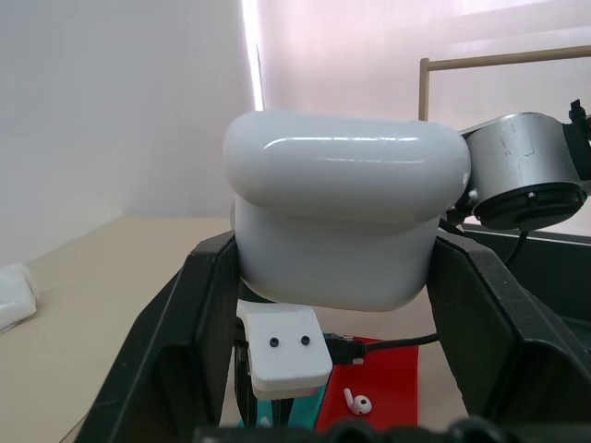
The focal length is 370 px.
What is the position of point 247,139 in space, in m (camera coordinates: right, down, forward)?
(-0.010, -0.017, 0.074)

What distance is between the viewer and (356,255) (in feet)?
0.286

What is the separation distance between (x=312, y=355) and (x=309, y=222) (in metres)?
0.142

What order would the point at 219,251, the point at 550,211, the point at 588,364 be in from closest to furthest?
the point at 588,364
the point at 219,251
the point at 550,211

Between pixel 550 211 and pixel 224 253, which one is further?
pixel 550 211

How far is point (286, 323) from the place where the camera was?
0.717ft

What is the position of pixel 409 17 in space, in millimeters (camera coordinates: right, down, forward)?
(299, -545, 948)

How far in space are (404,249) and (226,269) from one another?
42 millimetres

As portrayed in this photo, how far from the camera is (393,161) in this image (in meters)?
0.071

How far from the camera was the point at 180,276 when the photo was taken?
2.92 inches

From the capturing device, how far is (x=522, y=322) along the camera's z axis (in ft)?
0.198

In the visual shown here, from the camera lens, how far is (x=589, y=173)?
22.6 cm

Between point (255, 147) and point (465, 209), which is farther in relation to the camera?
point (465, 209)

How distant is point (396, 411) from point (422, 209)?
25.1cm

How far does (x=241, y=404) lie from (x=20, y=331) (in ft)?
1.032

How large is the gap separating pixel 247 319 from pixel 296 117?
16.6cm

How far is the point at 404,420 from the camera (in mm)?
263

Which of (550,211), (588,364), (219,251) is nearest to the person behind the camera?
(588,364)

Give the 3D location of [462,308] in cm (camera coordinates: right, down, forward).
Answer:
(3.4, 1.8, 7.5)

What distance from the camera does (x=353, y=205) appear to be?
0.244ft

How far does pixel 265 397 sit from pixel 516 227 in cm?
19.4

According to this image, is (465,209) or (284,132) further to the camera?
(465,209)

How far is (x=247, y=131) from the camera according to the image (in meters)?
0.075
